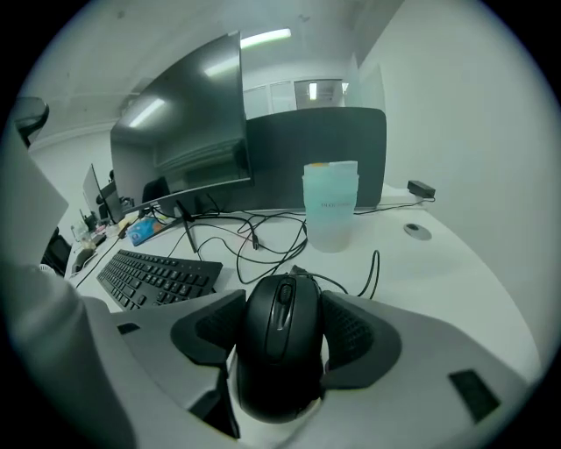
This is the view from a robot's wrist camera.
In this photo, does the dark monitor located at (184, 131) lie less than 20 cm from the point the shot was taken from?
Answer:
no
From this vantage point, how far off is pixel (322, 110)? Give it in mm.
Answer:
243 mm
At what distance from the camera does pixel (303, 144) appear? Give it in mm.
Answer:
308 mm
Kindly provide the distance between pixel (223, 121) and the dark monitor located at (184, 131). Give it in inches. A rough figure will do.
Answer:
5 in
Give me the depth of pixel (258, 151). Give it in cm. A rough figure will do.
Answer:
32 cm
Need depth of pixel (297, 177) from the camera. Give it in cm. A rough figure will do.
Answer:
37 cm
